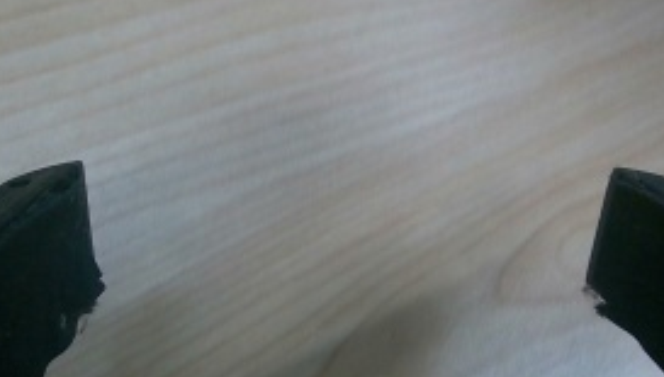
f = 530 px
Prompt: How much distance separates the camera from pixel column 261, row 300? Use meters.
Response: 0.117 meters

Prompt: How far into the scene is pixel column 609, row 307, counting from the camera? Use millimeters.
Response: 94 millimeters

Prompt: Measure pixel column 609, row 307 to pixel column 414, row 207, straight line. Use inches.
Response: 2.0 inches

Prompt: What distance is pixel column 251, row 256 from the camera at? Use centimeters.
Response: 12.1 centimeters

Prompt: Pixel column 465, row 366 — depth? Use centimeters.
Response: 12.0 centimeters

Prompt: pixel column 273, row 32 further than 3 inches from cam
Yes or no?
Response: Yes

